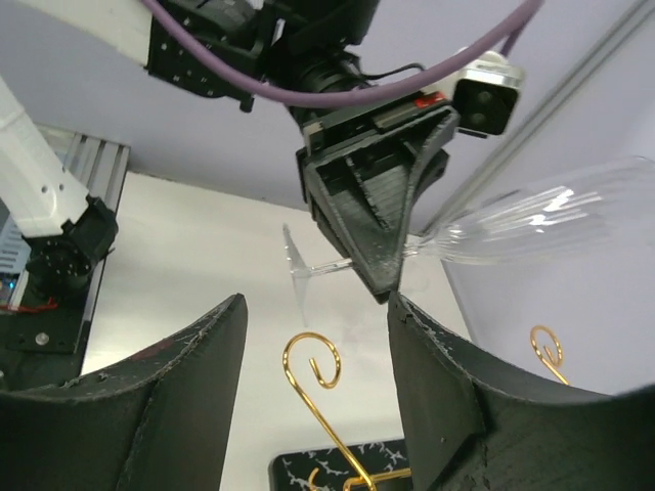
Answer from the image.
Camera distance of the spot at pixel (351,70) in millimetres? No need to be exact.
Approximately 275 millimetres.

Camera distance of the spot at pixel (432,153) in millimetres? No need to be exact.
Approximately 242 millimetres.

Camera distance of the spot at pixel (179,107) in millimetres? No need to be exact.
Approximately 693 millimetres.

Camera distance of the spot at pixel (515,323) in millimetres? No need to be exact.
Approximately 802 millimetres.

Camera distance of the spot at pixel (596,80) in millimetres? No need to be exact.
Approximately 737 millimetres.

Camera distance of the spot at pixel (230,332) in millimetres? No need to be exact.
Approximately 120 millimetres.

